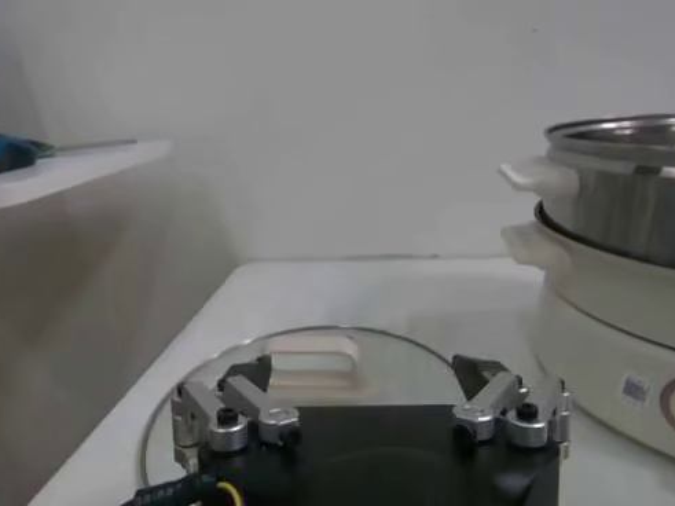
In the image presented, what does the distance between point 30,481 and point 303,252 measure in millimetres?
779

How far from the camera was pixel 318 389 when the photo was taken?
0.375m

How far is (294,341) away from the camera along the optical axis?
380 millimetres

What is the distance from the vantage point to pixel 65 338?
2.675ft

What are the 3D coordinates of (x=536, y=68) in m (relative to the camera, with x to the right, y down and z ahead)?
(0.274, -0.253, 0.617)

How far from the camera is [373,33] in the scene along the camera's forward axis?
24.63 inches

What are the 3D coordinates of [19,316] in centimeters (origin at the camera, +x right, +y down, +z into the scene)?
(-57.3, 11.5, 80.8)

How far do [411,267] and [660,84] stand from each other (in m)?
0.418

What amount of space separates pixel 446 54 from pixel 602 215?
40.3 centimetres

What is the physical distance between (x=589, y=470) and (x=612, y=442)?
38mm

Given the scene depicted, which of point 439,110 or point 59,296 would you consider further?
point 59,296

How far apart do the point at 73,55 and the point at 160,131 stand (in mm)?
165

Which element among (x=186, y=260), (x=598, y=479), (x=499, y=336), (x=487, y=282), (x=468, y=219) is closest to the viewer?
(x=598, y=479)

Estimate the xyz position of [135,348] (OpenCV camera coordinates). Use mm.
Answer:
(-365, 172, 811)

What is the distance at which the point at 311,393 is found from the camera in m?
0.375

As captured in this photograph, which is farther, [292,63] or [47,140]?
[47,140]

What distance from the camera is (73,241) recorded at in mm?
758

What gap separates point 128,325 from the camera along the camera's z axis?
798 mm

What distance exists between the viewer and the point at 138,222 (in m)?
0.742

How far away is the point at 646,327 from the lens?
30.0 cm

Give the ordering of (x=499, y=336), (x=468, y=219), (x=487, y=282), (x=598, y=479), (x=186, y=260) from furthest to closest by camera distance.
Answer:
(x=186, y=260) → (x=468, y=219) → (x=487, y=282) → (x=499, y=336) → (x=598, y=479)

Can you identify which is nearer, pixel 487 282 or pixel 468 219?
pixel 487 282

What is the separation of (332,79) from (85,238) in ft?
1.585
